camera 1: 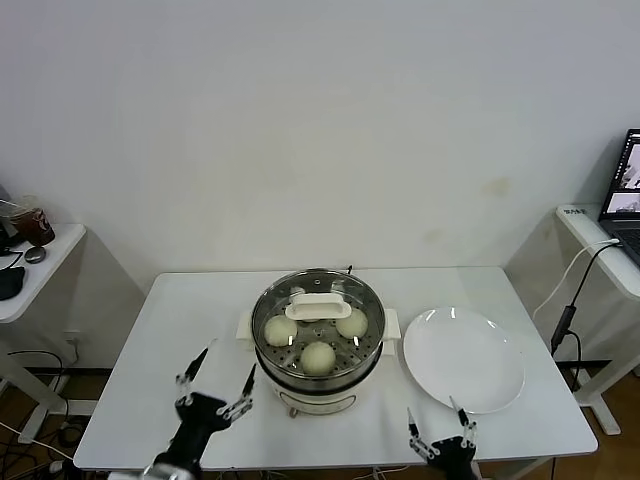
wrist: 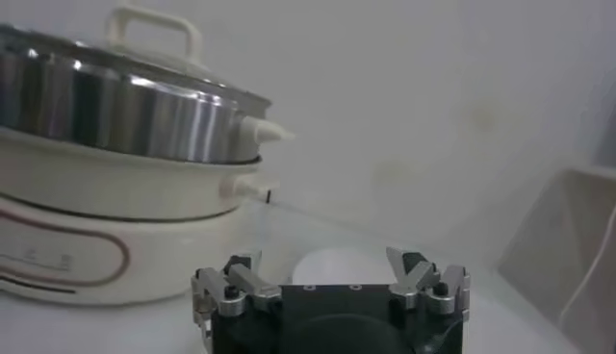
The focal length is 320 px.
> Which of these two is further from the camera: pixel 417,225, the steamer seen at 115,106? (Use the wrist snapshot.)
Pixel 417,225 lies farther out.
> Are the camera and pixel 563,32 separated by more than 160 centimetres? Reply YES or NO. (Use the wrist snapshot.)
NO
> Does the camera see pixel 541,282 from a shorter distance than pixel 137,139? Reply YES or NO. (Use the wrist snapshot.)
NO
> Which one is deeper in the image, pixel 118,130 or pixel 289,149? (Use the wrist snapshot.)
Pixel 289,149 is deeper.
